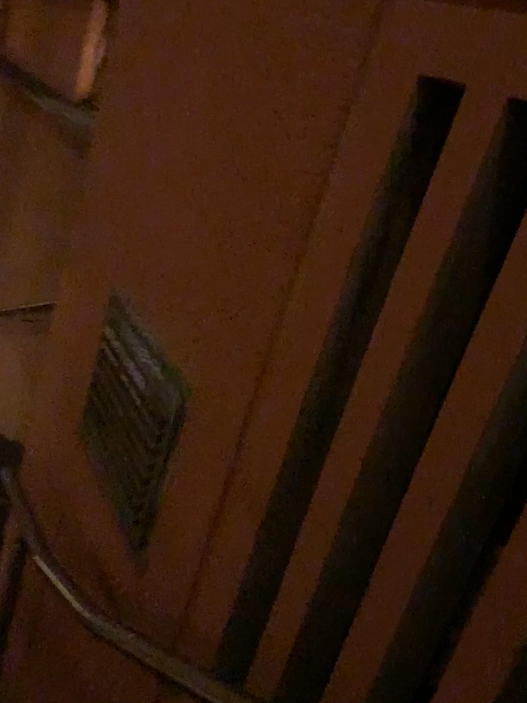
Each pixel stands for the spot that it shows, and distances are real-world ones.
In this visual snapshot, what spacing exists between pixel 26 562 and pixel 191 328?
4.21 ft

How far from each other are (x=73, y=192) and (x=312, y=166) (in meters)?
3.47

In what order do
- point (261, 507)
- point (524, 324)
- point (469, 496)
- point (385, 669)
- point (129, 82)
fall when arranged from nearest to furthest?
point (524, 324), point (469, 496), point (385, 669), point (261, 507), point (129, 82)

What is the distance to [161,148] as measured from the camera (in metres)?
1.57

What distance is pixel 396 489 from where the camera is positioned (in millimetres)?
1023

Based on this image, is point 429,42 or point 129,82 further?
point 129,82

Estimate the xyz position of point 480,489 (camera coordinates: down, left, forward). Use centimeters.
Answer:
(15, -24, 87)

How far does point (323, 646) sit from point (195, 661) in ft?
0.67

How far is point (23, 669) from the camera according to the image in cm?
210

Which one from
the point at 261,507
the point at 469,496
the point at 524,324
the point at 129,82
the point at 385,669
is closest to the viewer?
the point at 524,324

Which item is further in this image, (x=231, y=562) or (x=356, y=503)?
(x=231, y=562)

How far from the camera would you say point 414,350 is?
0.91 meters

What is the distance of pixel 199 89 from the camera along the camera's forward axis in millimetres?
1426

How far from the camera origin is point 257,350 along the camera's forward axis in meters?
1.14

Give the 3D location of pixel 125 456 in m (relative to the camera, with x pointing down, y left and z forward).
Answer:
(0.21, 0.28, 1.55)

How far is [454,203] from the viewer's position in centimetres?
86

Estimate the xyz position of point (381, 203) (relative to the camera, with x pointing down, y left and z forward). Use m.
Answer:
(-0.18, -0.15, 0.97)

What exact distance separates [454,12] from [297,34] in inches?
11.7

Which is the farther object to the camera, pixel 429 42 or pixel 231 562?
pixel 231 562

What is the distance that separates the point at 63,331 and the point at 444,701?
4.77ft

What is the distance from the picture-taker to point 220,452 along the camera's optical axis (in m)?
1.23

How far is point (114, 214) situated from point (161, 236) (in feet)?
1.15

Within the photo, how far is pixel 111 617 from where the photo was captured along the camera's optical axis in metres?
1.53
